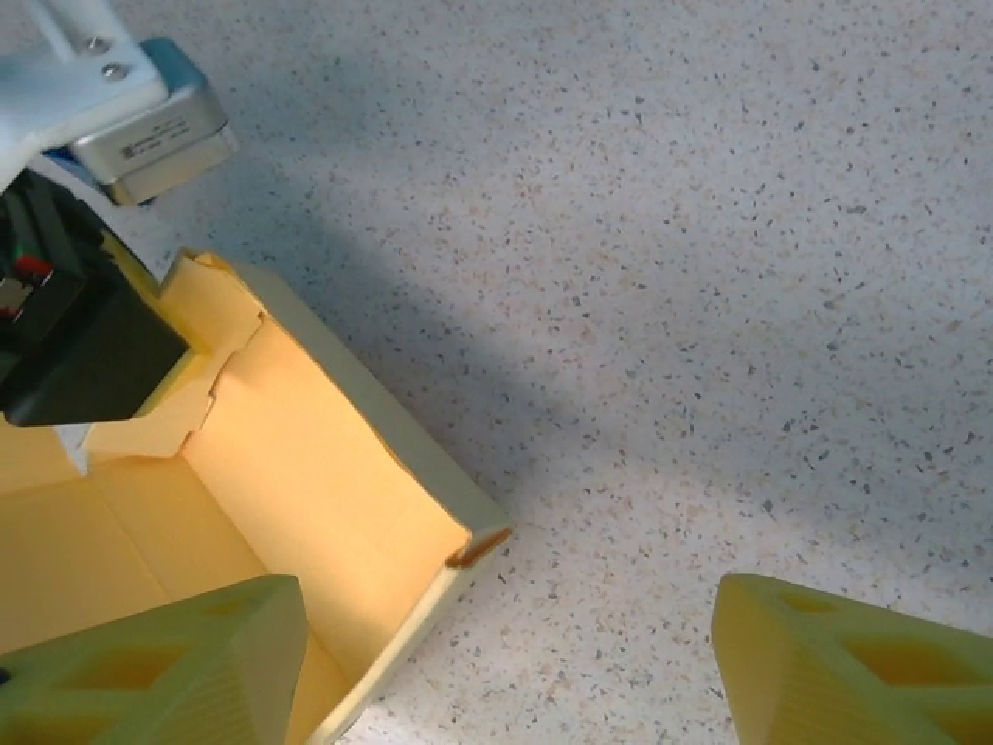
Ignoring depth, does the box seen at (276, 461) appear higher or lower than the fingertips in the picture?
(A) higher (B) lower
(A) higher
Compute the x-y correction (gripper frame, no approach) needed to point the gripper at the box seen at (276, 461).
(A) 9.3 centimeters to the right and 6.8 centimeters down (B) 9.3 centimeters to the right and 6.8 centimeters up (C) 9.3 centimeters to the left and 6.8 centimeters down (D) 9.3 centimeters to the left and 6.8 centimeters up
(C) 9.3 centimeters to the left and 6.8 centimeters down
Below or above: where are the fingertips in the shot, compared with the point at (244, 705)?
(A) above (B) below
(A) above
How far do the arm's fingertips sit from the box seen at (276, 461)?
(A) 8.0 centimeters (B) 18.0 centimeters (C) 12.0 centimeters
(B) 18.0 centimeters
